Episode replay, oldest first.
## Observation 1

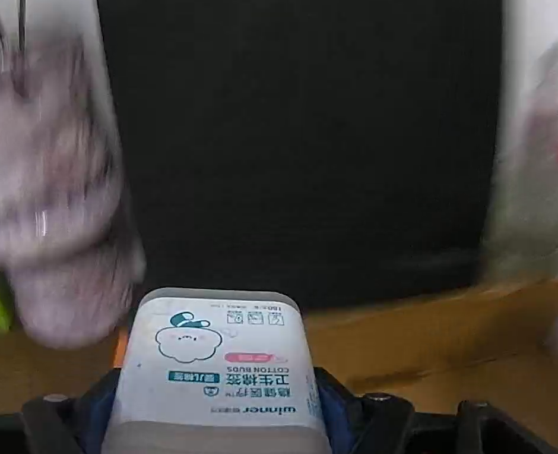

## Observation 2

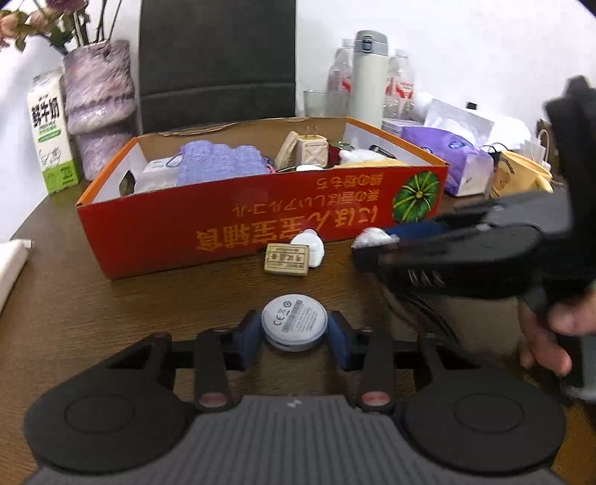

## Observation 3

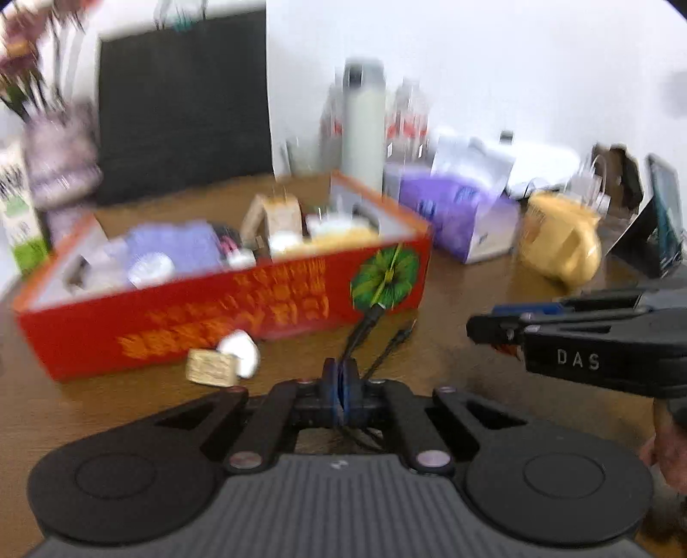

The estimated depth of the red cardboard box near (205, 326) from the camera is 20 centimeters.
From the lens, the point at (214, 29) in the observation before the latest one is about 31 centimeters away.
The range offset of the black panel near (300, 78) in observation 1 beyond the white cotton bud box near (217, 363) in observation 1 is 13 centimeters.
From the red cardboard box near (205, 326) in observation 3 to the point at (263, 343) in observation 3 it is 5 centimeters.
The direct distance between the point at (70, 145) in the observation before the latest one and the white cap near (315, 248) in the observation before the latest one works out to 46 centimeters.
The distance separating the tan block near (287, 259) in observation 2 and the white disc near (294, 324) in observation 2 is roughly 6 centimeters.
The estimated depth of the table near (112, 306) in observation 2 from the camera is 17 centimeters.
